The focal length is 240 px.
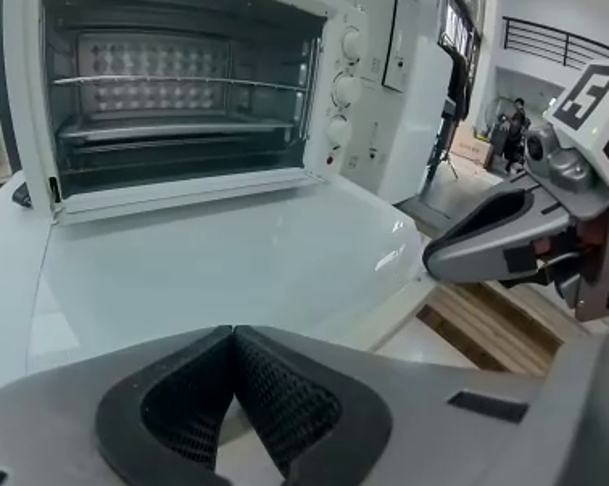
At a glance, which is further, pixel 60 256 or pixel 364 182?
pixel 364 182

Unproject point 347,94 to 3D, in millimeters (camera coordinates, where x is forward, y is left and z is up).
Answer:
(303, -68, 197)

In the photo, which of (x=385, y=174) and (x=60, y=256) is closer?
(x=60, y=256)

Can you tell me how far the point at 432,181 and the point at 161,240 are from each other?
2741mm

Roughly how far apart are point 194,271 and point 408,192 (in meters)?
1.822

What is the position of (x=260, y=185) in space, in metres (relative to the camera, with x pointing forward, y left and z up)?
(0.313, 0.056, 0.075)

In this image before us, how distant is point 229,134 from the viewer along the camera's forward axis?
288 mm

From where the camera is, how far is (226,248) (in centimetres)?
23.2

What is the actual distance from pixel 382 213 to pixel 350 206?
5.4cm

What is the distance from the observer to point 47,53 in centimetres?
8.8

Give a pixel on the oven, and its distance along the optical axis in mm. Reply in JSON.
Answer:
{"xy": [182, 81], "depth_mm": 346}

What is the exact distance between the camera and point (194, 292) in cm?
18.1

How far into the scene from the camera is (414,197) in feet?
6.218

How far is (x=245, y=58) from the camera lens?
0.359m

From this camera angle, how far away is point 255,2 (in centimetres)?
18.7

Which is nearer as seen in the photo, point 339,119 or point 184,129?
point 184,129

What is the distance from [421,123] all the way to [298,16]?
1.447 metres

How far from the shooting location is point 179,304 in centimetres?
16.6
